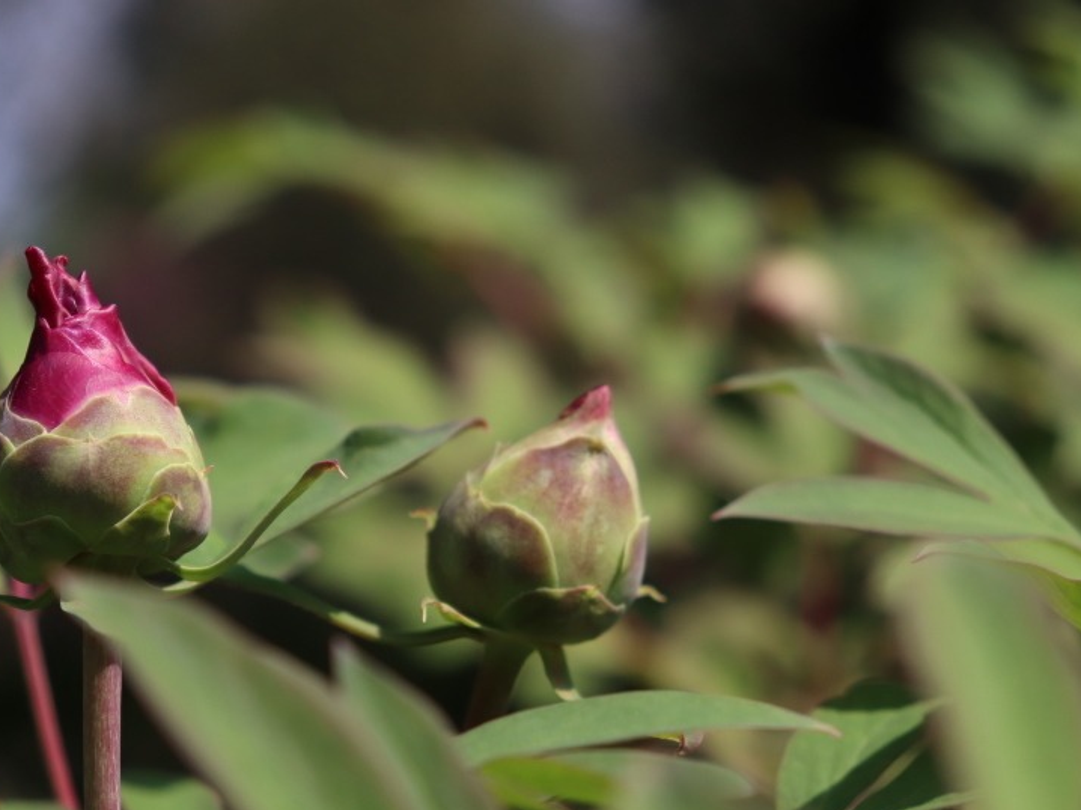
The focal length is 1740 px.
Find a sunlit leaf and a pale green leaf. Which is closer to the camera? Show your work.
Sunlit leaf: at (289, 776), depth ≈ 20.6 cm
Pale green leaf: at (621, 723), depth ≈ 26.2 cm
Compare the depths: 20.6 < 26.2
Closer to the camera: sunlit leaf
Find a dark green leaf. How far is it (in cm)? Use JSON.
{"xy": [1012, 736], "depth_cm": 20.8}
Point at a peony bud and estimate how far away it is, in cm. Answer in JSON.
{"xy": [89, 444], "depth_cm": 30.0}
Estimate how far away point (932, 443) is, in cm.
34.4
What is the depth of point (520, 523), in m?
0.33
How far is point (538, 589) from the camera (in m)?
0.33
